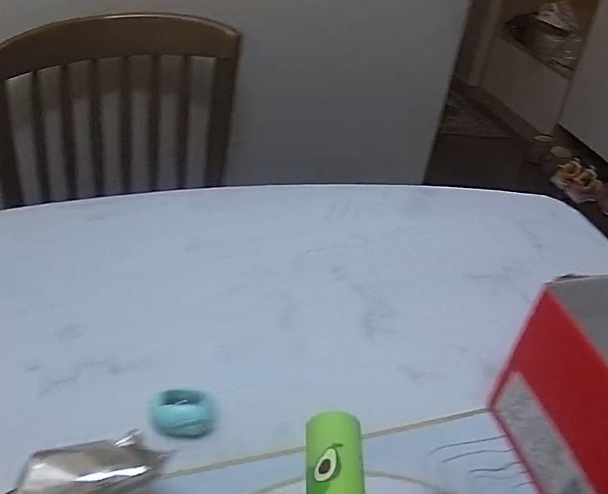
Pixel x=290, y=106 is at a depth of 51.6 inches.
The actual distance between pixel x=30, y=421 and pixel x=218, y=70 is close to 32.4 inches.
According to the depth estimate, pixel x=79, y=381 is 14.9 inches from the camera.
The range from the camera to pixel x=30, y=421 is 13.7 inches.
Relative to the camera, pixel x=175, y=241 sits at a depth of 20.2 inches.
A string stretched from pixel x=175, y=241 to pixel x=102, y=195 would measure 27.5 inches.
